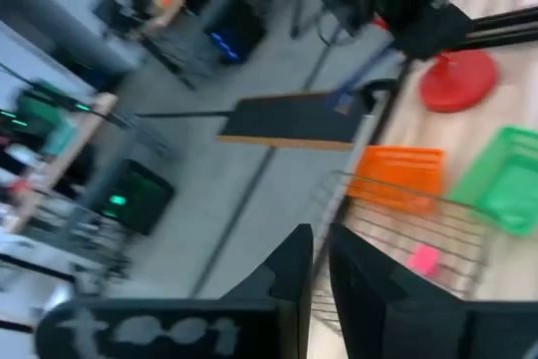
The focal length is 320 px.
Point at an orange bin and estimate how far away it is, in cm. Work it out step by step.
Location: (405, 168)
Opposite edges: (359, 177), (442, 182)
Apparent span = √((442 − 359)² + (182 − 177)²) = 83 px
Actual span ≈ 15.7 cm
Distance from the camera = focal length × actual span ÷ apparent span = 320 × 15.7 ÷ 83 = 60.5 cm
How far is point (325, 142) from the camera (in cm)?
208.2
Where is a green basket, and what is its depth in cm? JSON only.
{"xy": [521, 173], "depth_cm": 50.3}
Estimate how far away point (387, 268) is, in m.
0.073
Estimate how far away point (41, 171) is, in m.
2.563
